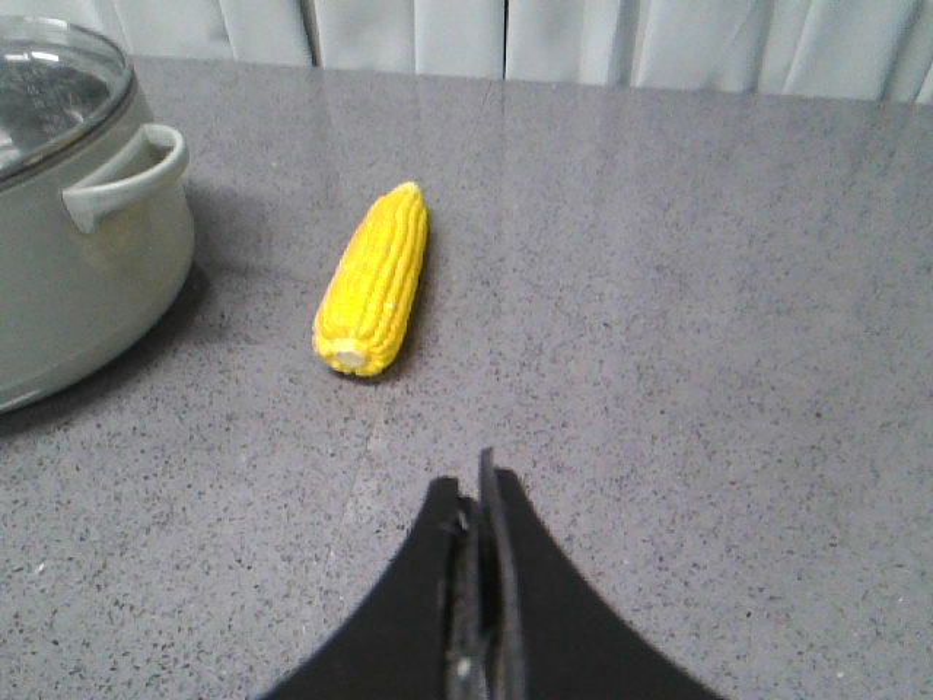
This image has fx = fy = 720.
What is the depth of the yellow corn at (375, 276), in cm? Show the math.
Physical size ≈ 4.7 cm
Edge pixels: (339, 264), (415, 289)
Size in pixels = √((415 − 339)² + (289 − 264)²) = 80 px
Distance = focal length × physical size / size in pixels = 720 × 4.7 / 80 = 42.3 cm
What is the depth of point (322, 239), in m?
0.519
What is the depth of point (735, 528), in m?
0.342
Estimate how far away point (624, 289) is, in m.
0.475
